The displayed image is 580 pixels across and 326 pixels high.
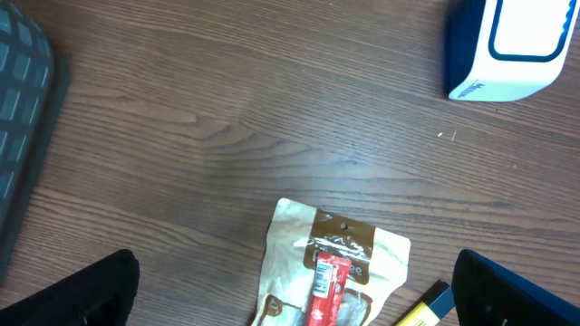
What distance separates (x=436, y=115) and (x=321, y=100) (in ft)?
0.44

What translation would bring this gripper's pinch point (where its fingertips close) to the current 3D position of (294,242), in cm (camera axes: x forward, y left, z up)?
(21.5, -0.3, -4.9)

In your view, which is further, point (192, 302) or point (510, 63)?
point (192, 302)

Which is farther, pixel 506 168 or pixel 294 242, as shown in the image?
pixel 506 168

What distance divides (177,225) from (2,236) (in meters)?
0.18

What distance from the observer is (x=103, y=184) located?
0.32 metres

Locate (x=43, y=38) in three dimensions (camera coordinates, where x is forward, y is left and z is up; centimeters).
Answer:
(28.3, 24.2, 12.2)

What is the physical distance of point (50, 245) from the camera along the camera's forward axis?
1.046 ft

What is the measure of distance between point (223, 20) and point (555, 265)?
18.58 inches

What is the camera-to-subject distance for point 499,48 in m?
0.27

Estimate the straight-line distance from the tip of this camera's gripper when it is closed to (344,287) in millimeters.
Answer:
226

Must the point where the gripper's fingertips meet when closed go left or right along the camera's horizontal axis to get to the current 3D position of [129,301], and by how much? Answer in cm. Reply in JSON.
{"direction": "left", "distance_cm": 4.9}

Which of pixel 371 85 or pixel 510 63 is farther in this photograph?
pixel 371 85

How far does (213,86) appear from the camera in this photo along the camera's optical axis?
331 millimetres

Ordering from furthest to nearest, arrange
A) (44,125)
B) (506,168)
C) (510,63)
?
(506,168)
(44,125)
(510,63)

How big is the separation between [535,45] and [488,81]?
48mm

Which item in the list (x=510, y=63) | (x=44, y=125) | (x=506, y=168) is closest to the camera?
(x=510, y=63)

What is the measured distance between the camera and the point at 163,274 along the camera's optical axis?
0.32 m

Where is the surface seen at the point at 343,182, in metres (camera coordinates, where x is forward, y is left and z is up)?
(0.330, -0.057, -0.021)

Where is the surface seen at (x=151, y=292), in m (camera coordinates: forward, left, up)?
(0.320, 0.154, -0.142)

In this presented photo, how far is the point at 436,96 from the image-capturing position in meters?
0.34

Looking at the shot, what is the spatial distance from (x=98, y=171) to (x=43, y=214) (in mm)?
75

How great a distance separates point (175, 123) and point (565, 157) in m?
0.45

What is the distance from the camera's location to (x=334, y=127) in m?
0.33

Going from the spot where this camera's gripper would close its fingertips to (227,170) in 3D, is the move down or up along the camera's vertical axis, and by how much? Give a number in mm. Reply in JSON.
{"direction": "up", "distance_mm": 26}

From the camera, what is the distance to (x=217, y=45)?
1.092 feet

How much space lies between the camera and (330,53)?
336 mm
